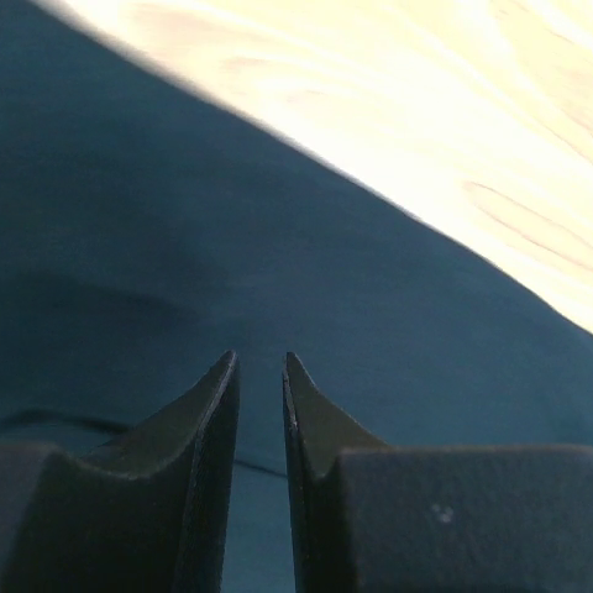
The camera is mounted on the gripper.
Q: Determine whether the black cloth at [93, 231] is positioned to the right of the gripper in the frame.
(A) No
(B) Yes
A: A
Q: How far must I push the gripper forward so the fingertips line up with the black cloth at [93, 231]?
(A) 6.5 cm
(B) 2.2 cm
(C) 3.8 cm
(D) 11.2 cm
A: C
